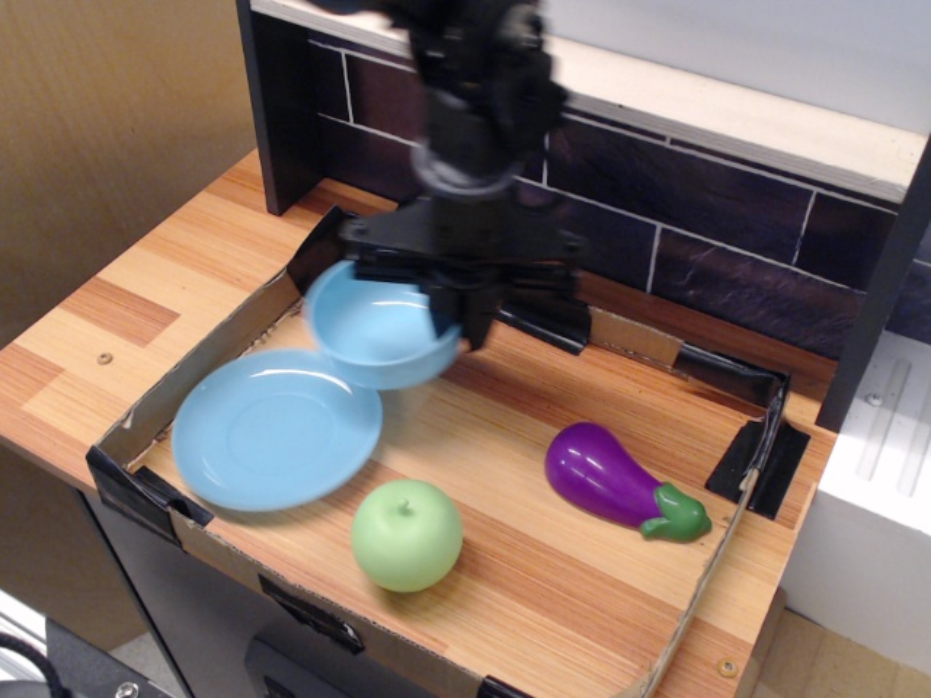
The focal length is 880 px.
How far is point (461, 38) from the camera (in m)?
0.251
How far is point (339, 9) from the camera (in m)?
0.213
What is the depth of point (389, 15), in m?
0.232
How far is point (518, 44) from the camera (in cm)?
27.2
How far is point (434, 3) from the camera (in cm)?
24.2
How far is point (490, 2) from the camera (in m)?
0.252
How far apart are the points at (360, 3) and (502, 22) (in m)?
0.066
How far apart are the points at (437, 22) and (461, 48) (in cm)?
1.1
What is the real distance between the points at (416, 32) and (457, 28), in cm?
1.3
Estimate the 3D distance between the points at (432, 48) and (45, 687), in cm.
21.0
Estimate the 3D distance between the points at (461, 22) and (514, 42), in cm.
3.0
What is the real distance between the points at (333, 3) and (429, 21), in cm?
4.5
